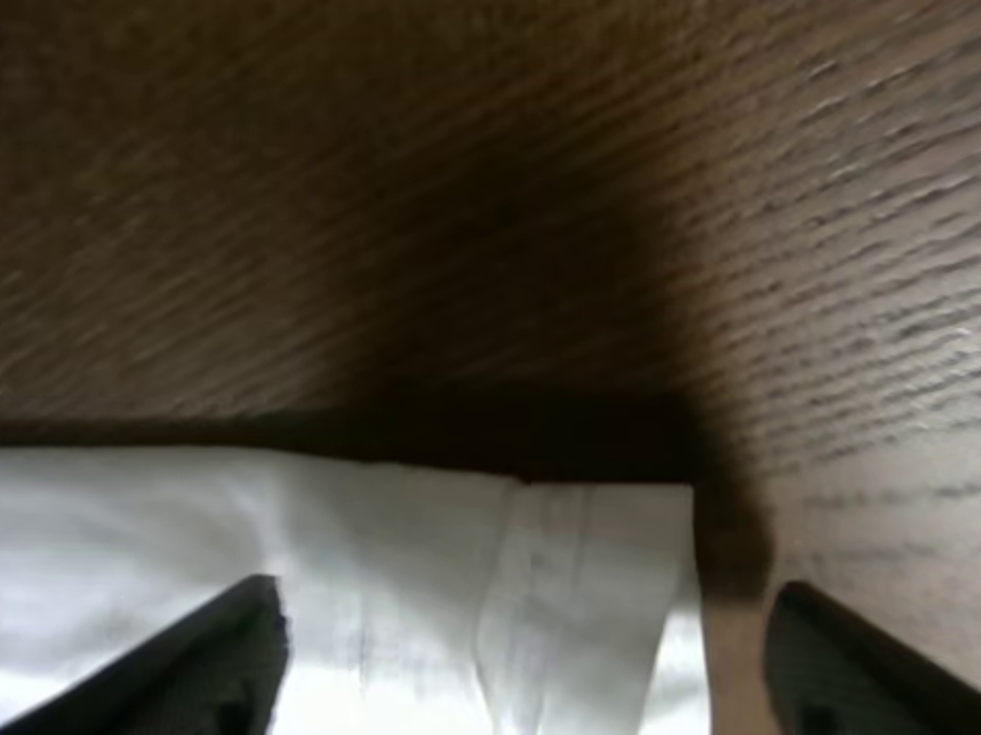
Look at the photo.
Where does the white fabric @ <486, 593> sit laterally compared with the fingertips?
left 0.6 centimeters
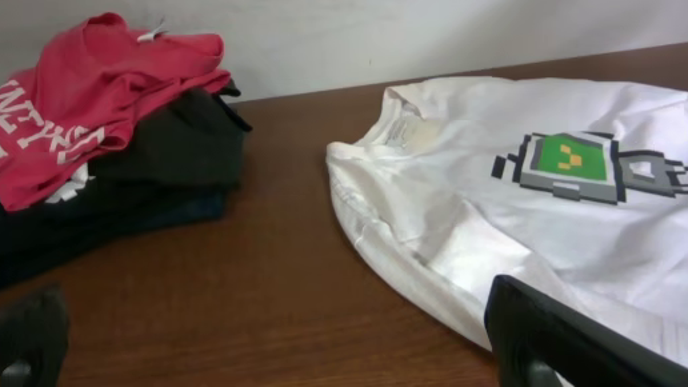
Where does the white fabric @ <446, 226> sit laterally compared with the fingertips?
right 12.8 centimeters
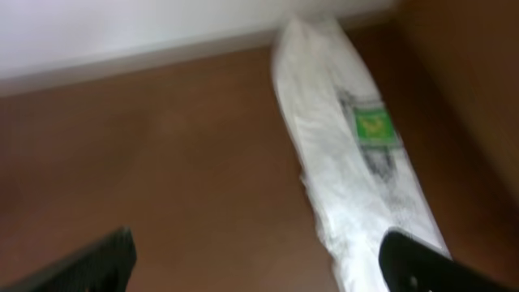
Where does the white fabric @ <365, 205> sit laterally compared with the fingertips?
right 14.6 centimeters
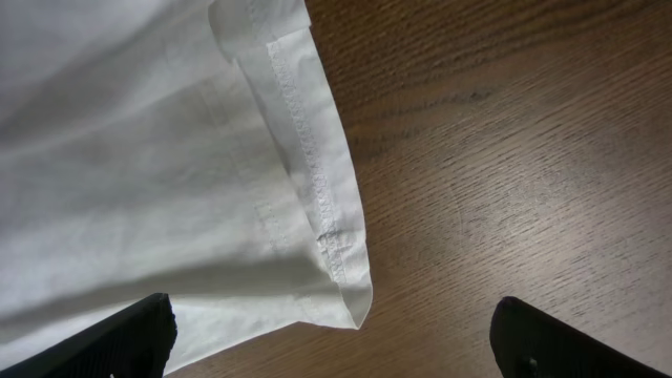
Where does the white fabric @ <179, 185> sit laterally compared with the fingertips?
left 7.0 centimeters
